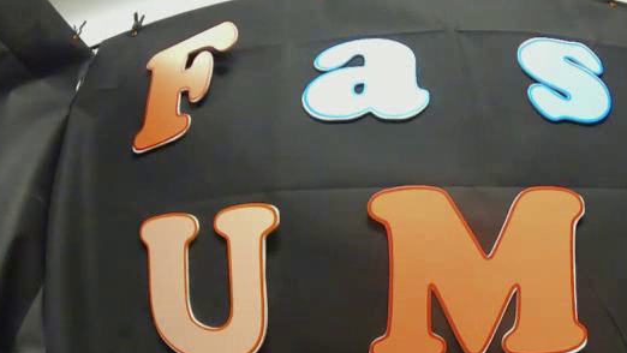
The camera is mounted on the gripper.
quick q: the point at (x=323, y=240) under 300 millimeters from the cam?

No

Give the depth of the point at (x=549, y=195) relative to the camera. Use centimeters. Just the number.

53.9

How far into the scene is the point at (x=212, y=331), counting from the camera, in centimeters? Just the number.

60.3

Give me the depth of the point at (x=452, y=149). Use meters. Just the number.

0.624

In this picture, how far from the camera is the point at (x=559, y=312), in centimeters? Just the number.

47.5

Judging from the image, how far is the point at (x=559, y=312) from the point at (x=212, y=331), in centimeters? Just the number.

58.8

